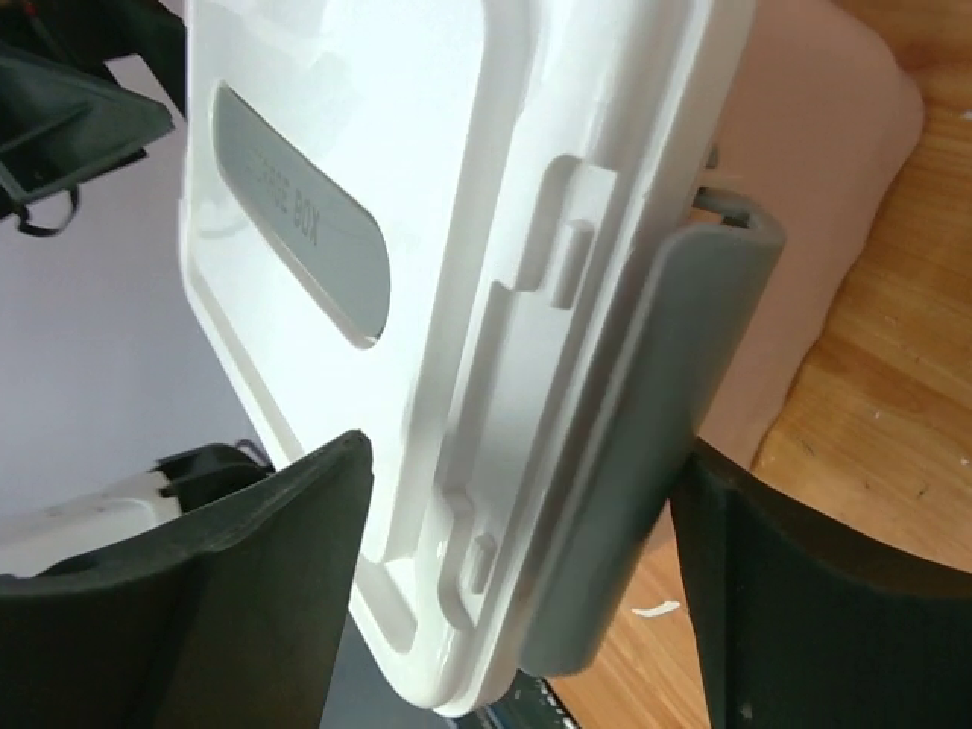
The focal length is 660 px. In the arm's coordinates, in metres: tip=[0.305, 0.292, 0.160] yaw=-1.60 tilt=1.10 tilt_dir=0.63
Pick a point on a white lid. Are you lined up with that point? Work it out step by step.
White lid: at (450, 148)
Spot straight below the gripper: (519, 446)
Offset right in the image ≈ 0.004 m
Offset up in the image ≈ 0.062 m
Image right, in the arm's axes = (cos(yaw), sin(yaw)) = (cos(-1.60), sin(-1.60)) = (-0.029, -1.000)
Image up, in the arm's axes = (-sin(yaw), cos(yaw)) = (1.000, -0.029)
Move = offset right × image right + offset up × image up = 0.004 × (-0.029, -1.000) + 0.062 × (1.000, -0.029) = (0.062, -0.006) m
Goal = tip + move = (0.305, 0.292) + (0.062, -0.006) = (0.367, 0.286) m
Length of the move = √(0.062² + (-0.006)²) = 0.062 m
Lined up (within 0.02 m)? 0.062 ≥ 0.02, so no
